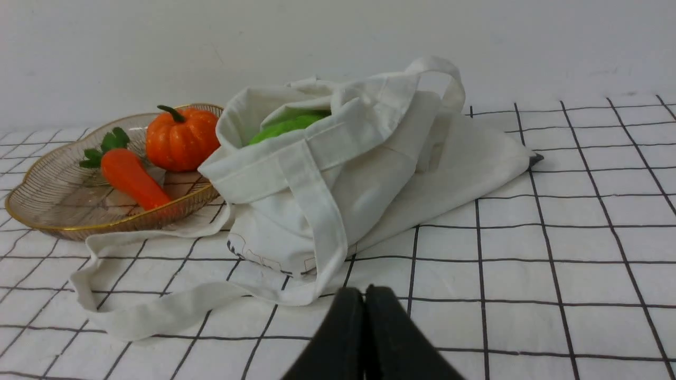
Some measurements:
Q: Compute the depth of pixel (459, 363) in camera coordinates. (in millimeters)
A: 287 mm
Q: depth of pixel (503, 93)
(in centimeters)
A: 55.3 cm
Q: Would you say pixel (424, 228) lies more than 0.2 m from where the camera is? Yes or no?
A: Yes
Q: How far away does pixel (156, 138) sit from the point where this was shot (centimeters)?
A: 50.5 cm
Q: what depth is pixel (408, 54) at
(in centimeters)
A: 54.6 cm
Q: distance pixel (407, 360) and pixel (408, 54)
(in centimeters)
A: 50.6 cm
